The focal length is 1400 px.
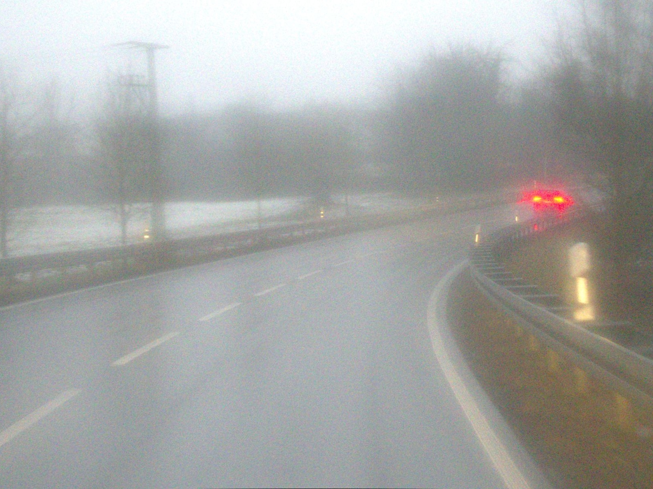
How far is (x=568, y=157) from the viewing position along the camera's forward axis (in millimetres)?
9842

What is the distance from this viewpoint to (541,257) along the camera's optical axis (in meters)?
10.0

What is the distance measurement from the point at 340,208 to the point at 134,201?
11580 millimetres

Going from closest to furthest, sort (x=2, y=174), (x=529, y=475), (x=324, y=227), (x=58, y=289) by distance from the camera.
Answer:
(x=529, y=475) → (x=58, y=289) → (x=2, y=174) → (x=324, y=227)

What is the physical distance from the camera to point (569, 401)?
487 inches

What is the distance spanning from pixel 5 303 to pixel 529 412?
1523 cm

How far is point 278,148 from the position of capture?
6418cm

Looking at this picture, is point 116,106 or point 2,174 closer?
point 2,174

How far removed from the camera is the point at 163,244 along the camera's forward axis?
35.0m

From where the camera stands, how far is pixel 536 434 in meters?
10.4

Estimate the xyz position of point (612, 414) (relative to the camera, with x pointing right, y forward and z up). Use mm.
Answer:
(2381, 11652, -1403)

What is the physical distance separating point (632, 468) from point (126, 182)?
138ft

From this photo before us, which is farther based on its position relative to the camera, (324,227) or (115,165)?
(324,227)

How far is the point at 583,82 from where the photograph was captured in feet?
114

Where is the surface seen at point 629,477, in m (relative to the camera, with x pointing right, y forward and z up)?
(1.90, 8.79, -1.45)

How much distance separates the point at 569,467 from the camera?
905cm

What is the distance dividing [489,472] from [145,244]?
2650 centimetres

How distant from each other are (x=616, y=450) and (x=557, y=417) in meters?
1.45

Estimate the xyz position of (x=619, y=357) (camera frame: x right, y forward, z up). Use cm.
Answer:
(208, 996, -80)

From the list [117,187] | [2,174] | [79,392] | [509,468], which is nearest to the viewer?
[509,468]

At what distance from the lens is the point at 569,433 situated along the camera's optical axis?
34.1 ft

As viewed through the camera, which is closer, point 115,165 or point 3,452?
point 3,452

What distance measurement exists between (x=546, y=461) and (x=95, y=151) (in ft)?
138
